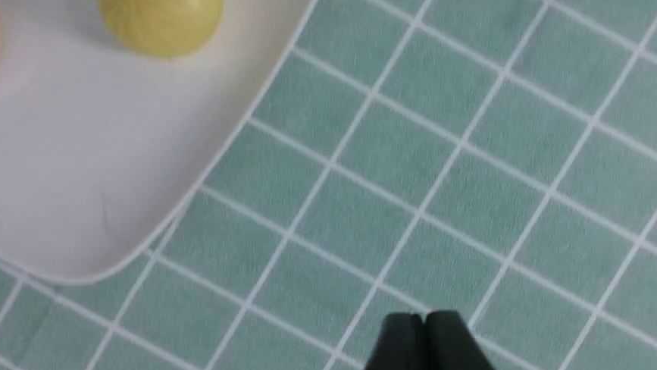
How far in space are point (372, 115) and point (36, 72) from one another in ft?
0.514

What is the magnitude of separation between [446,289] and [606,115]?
0.368 feet

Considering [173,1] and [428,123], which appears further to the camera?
[428,123]

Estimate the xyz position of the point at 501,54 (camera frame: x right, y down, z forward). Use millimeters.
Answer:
(82, -62, 320)

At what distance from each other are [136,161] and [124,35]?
63mm

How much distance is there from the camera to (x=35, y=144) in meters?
0.335

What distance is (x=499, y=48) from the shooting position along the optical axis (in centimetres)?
32.0

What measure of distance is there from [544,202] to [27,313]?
0.824ft

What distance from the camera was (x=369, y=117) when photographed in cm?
32.6

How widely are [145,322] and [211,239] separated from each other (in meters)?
0.050

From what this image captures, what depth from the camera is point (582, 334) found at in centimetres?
31.9

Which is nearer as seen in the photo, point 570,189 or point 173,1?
point 173,1

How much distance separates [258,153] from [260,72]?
1.53 inches

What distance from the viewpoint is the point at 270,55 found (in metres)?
0.316

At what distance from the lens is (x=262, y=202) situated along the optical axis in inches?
13.03

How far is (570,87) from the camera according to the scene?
0.317 meters

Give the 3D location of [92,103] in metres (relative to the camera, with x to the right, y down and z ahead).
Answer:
(-0.109, -0.038, 0.333)

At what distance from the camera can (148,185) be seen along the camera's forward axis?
33.1cm

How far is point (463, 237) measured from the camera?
32.3 centimetres

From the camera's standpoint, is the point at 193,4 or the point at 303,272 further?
the point at 303,272

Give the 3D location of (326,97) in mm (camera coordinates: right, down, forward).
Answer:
(-1, -42, 327)
